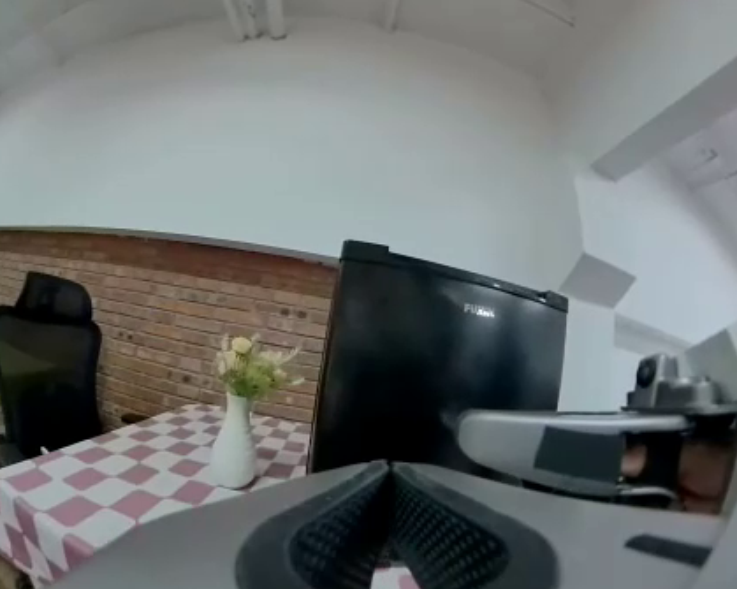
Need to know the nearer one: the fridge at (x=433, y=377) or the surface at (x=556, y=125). fridge at (x=433, y=377)
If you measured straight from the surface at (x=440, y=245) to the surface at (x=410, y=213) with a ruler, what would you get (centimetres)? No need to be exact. 19
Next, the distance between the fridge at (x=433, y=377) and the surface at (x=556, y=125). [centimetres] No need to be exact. 186
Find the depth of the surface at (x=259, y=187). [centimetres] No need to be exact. 109
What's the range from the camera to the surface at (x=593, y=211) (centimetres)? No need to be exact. 97
